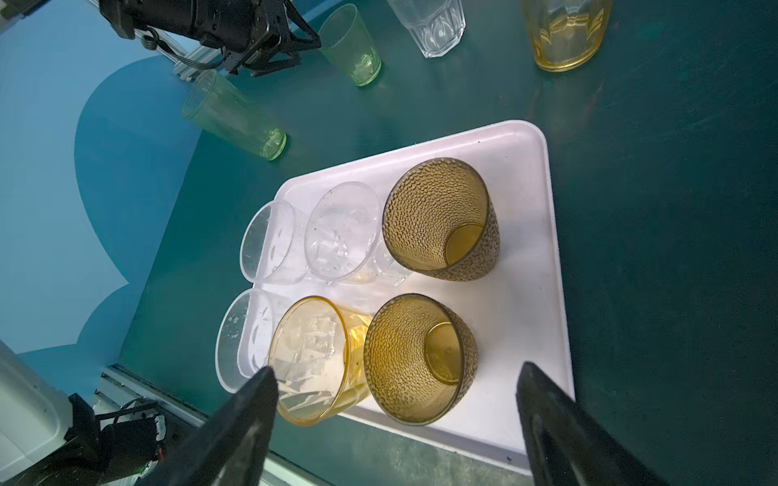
<question>how far do I still have to push forward to be even with the tray seen at column 509, row 306
1) 83 mm
2) 119 mm</question>
<answer>2) 119 mm</answer>
<question>Looking at the image, does the tray seen at column 509, row 306 sit to the right of the end effector?
1) Yes
2) No</question>
<answer>1) Yes</answer>
